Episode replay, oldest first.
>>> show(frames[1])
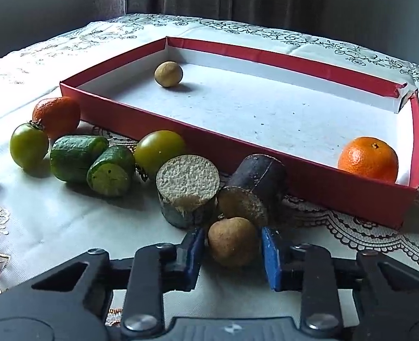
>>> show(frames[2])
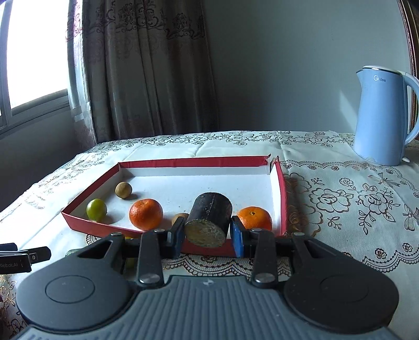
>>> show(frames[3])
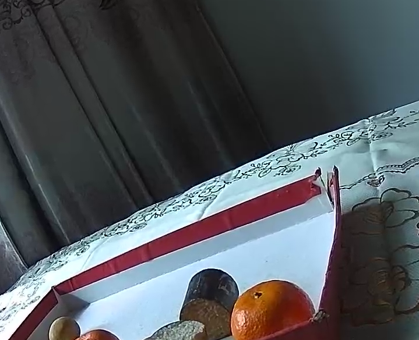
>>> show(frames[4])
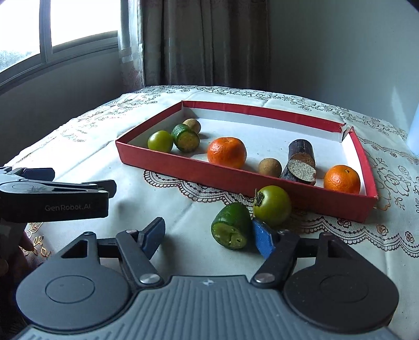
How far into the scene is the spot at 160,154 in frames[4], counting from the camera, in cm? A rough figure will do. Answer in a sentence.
The spot at 160,154 in frames[4] sits 21 centimeters from the camera.
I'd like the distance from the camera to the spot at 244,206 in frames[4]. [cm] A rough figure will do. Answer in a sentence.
Along the camera's viewing axis, the spot at 244,206 in frames[4] is 15 centimeters out.
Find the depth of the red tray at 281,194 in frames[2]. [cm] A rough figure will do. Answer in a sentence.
The red tray at 281,194 in frames[2] has a depth from the camera of 24 centimeters.
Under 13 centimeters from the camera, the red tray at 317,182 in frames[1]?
no
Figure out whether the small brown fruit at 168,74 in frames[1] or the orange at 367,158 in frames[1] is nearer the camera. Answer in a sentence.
Of the orange at 367,158 in frames[1] and the small brown fruit at 168,74 in frames[1], nearest the camera position is the orange.
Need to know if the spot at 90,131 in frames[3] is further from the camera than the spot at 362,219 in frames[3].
yes
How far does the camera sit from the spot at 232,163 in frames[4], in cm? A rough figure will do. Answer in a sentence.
The range from the camera to the spot at 232,163 in frames[4] is 21 centimeters.
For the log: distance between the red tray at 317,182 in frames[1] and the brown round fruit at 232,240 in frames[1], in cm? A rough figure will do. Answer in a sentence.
The red tray at 317,182 in frames[1] and the brown round fruit at 232,240 in frames[1] are 7 centimeters apart.
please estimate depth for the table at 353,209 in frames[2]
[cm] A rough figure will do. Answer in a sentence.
Along the camera's viewing axis, the table at 353,209 in frames[2] is 22 centimeters out.
